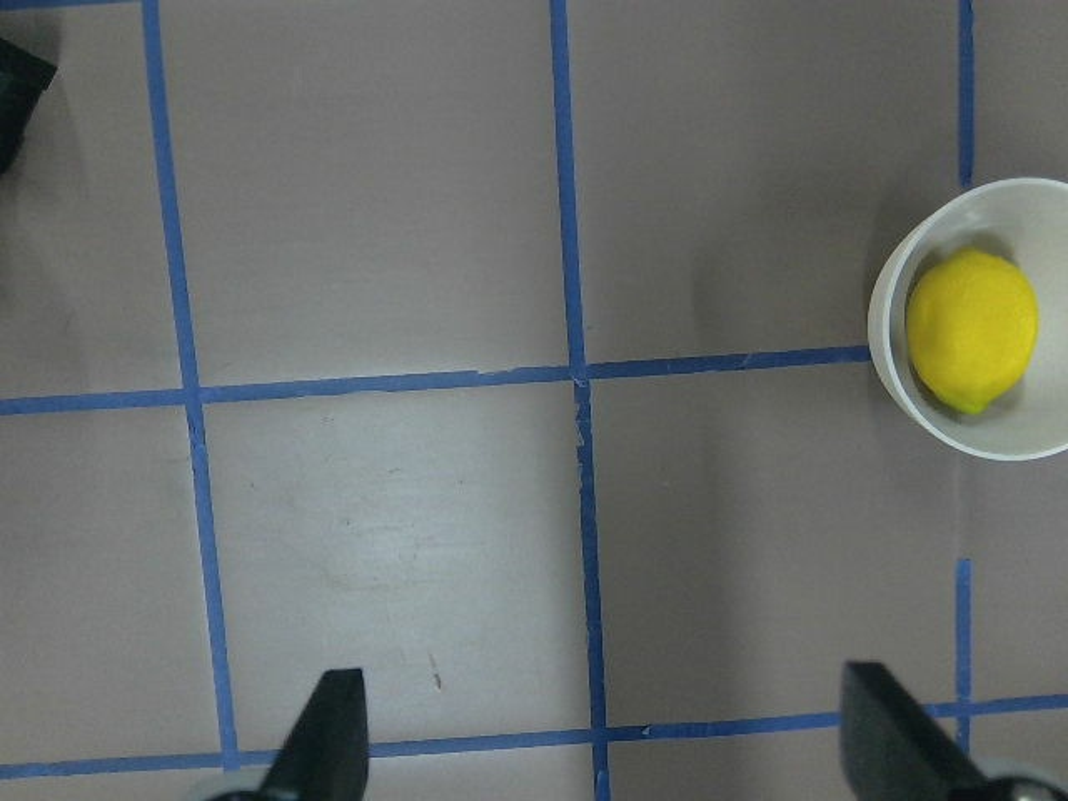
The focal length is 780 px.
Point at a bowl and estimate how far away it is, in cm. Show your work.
Pixel: (1013, 217)
Opposite edges: (967, 192), (967, 453)
Span in pixels = 453 − 192 = 261 px
Real span ≈ 15.0 cm
Depth = focal length × real span ÷ span in pixels = 780 × 15.0 ÷ 261 = 44.8 cm
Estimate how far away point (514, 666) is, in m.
0.520
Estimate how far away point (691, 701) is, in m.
0.527
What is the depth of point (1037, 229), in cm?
46.4
